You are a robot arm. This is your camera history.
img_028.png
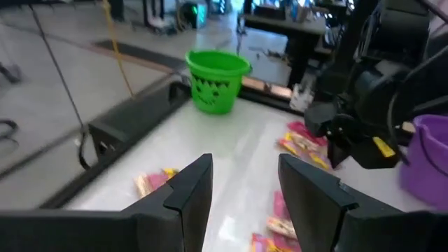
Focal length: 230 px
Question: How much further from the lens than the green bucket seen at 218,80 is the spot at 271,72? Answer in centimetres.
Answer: ~294.0 centimetres.

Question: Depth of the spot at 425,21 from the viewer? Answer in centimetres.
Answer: ~29.5 centimetres.

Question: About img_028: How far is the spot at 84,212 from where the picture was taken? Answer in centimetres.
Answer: ~3.6 centimetres.

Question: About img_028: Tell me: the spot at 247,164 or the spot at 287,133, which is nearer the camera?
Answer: The spot at 247,164.

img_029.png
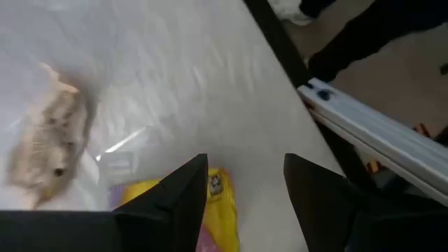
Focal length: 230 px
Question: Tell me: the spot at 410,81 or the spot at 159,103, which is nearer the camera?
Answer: The spot at 159,103.

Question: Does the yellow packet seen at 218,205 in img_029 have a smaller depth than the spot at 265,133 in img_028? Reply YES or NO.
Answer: YES.

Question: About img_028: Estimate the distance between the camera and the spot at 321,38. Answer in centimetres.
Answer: ~116.3 centimetres.

